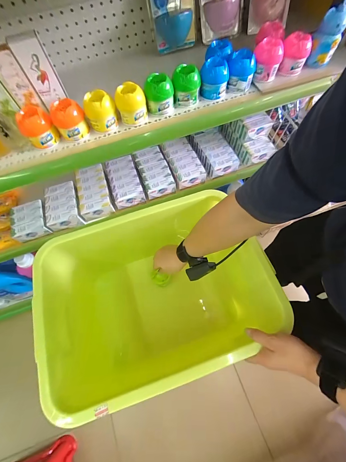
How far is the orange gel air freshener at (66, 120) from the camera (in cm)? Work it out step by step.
Edge pixels: (60, 99), (77, 141)
True span ≈ 10.0 cm
Span in pixels = sqrt((77 - 60)^2 + (141 - 99)^2) = 45 px
Focal length ≈ 200 px
Depth = focal length * true span / span in pixels = 200 * 10.0 / 45 = 44.4 cm
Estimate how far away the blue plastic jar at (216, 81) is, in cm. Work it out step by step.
Edge pixels: (214, 56), (214, 100)
True span ≈ 10.7 cm
Span in pixels = 100 - 56 = 44 px
Depth = focal length * true span / span in pixels = 200 * 10.7 / 44 = 48.6 cm
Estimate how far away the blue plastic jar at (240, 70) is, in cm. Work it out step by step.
Edge pixels: (243, 48), (242, 93)
True span ≈ 10.8 cm
Span in pixels = sqrt((243 - 242)^2 + (93 - 48)^2) = 45 px
Depth = focal length * true span / span in pixels = 200 * 10.8 / 45 = 48.0 cm
